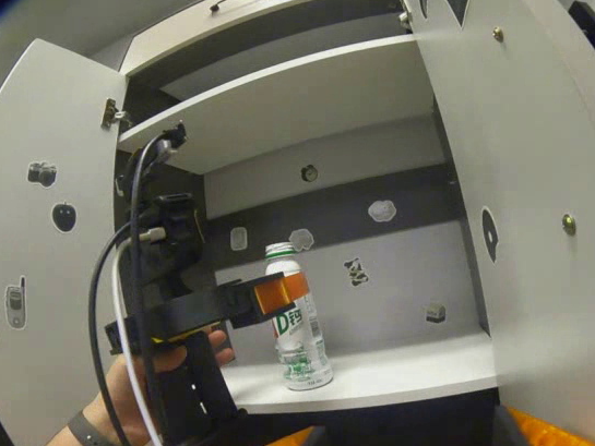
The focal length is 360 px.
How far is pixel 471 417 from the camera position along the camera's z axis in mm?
499

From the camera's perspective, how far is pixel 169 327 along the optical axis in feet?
0.766

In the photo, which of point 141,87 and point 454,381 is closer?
point 454,381

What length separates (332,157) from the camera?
693 millimetres

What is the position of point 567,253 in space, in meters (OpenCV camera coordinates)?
(0.100, 0.010, 0.101)

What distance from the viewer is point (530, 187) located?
132 mm

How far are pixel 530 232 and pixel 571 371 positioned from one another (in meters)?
0.080

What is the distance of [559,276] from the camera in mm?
111

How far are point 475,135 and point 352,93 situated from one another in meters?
0.354

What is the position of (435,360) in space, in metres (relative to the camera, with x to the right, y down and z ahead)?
(0.180, 0.210, 0.405)

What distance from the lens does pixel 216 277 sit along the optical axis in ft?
2.457

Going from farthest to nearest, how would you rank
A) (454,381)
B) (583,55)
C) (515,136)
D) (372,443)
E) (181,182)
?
(181,182) → (372,443) → (454,381) → (515,136) → (583,55)

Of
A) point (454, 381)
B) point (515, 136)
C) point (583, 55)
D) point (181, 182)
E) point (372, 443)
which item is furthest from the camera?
point (181, 182)

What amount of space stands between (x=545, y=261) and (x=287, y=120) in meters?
0.543

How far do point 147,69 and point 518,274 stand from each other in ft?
2.231

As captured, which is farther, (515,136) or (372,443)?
(372,443)

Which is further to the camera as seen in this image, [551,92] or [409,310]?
[409,310]

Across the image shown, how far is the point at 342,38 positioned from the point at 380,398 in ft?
2.195

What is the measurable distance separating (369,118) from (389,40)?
0.236 metres

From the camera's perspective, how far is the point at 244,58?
0.603 meters

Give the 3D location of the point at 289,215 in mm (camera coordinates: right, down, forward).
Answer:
(-16, -18, 707)

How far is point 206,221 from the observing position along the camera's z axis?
2.547 ft

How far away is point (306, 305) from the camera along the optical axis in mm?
434
